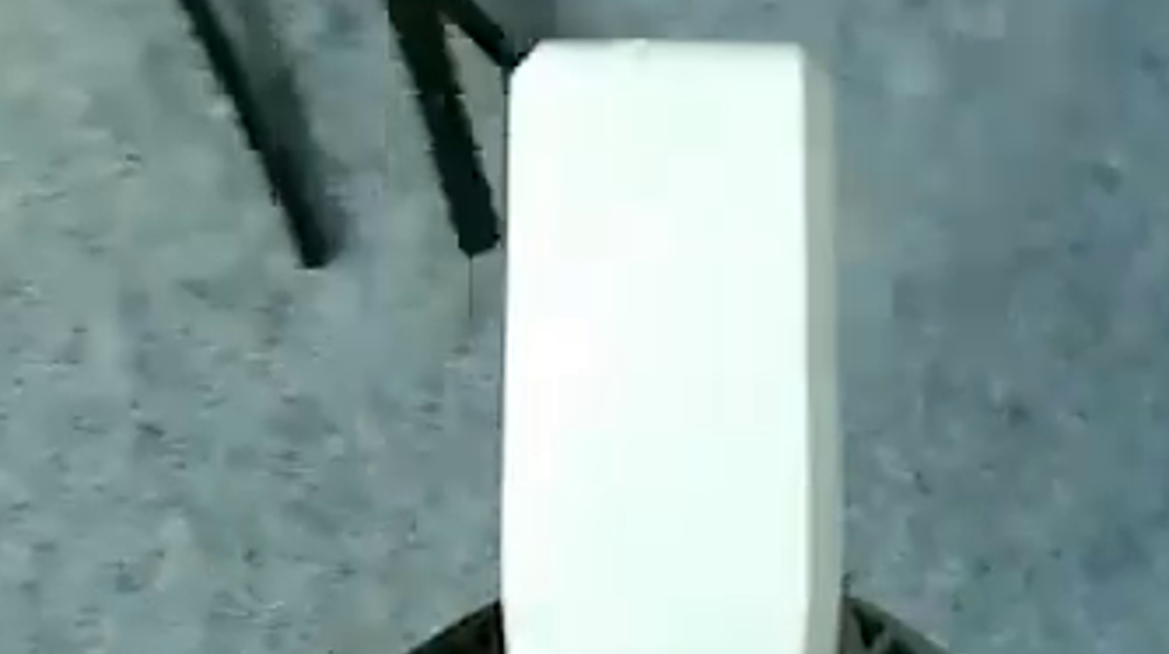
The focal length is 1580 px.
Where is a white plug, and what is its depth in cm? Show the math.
Position in the image: (663, 396)
Edge pixels: (505, 430), (838, 430)
Apparent size = 838 - 505 = 333 px
Actual size ≈ 2.3 cm
Distance = focal length * actual size / apparent size = 1580 * 2.3 / 333 = 10.9 cm
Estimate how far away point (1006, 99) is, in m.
0.19
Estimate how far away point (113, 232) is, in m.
0.20
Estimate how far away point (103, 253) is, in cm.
20.1
